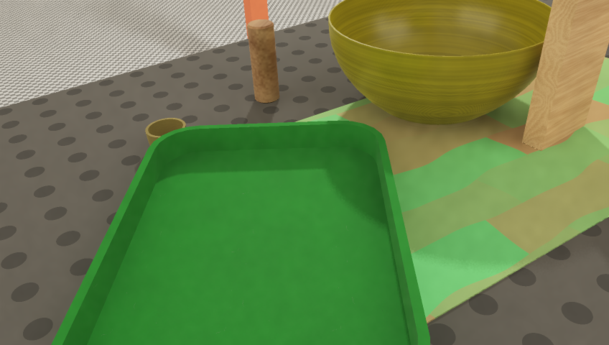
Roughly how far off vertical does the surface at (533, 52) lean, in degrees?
About 2 deg.
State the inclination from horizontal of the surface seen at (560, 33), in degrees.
About 90 deg.
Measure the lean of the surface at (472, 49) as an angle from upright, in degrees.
About 40 deg.
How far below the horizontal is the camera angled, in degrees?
About 34 deg.
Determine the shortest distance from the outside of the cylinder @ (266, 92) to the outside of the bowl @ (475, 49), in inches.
About 1.9 inches.
